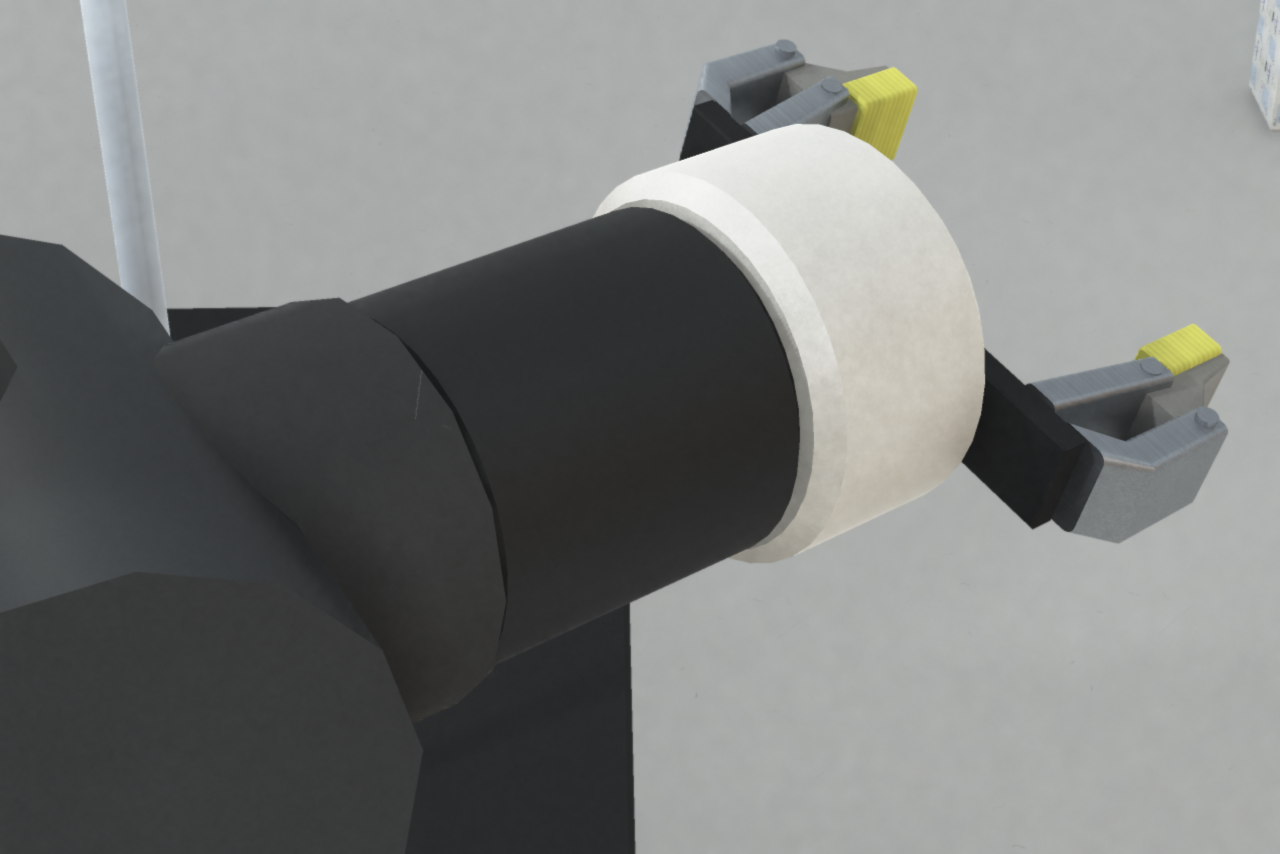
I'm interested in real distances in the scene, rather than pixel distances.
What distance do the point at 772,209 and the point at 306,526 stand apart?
0.373 ft

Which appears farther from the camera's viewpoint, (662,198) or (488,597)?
(662,198)

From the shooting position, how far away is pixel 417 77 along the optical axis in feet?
8.35

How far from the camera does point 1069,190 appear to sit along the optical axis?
2339mm

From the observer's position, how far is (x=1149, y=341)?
212.1 centimetres

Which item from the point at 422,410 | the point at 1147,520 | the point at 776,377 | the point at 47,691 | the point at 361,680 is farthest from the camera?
the point at 1147,520

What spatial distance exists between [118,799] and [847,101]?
0.813 feet

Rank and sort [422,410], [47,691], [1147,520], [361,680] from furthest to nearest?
1. [1147,520]
2. [422,410]
3. [361,680]
4. [47,691]

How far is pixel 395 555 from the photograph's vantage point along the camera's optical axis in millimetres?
392

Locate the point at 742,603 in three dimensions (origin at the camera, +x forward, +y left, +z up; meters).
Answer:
(1.831, -0.075, -0.129)

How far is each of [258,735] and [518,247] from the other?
123 millimetres

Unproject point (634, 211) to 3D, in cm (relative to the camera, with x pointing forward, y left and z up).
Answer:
(45.9, 0.1, 3.9)

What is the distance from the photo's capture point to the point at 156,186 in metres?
2.36

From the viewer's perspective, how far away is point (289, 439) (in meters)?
0.39

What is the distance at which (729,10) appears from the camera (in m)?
2.67

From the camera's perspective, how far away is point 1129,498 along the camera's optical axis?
47.1cm

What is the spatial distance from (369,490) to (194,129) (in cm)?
212.1

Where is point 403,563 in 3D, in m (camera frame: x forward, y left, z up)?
(0.393, 0.037, -0.021)

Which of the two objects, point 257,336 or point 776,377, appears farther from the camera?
point 776,377

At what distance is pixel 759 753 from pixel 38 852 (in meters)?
1.37

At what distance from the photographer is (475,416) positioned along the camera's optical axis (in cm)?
40.8

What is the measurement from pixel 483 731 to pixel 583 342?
1.173 feet

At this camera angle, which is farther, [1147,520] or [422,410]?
[1147,520]
